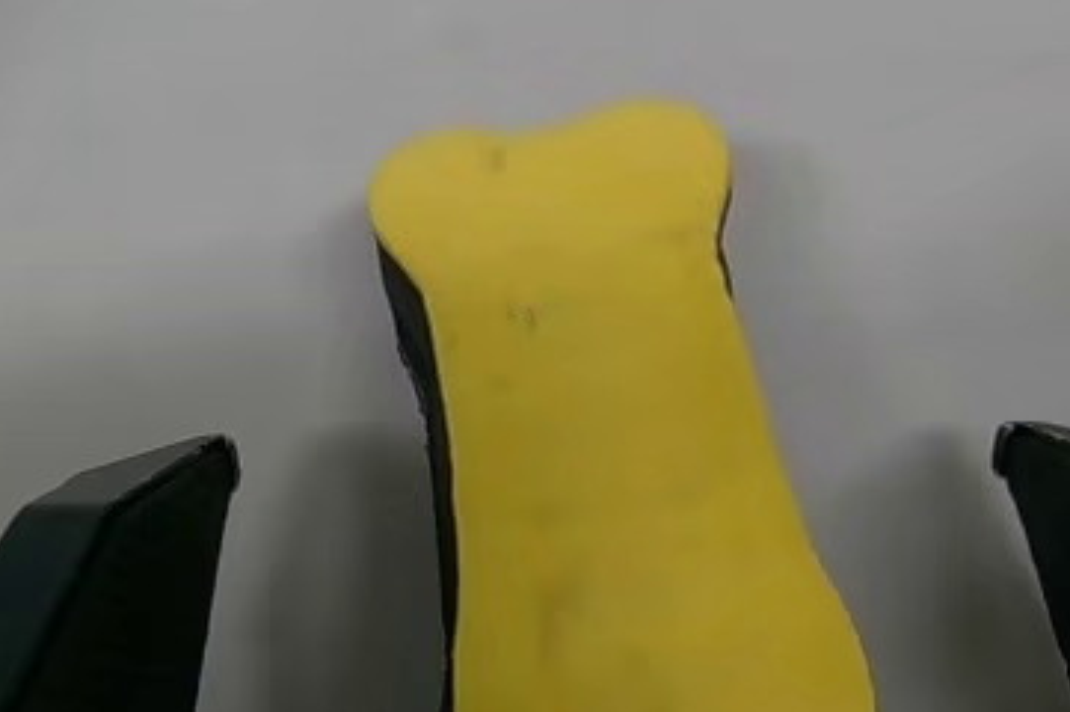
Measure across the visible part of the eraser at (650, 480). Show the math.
Physical size: about 2.9 cm
Edge pixels: (436, 514), (784, 460)
Size in the image = sqrt((784 - 436)^2 + (514 - 460)^2) = 352 px
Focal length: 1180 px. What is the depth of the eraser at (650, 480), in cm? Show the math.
Distance from the camera = focal length * physical size / size in the image = 1180 * 2.9 / 352 = 9.7 cm
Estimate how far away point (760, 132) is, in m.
0.136
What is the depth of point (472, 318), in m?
0.107
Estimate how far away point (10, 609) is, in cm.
6.8
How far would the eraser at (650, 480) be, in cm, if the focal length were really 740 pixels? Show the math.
Distance from the camera = focal length * physical size / size in the image = 740 * 2.9 / 352 = 6.1 cm
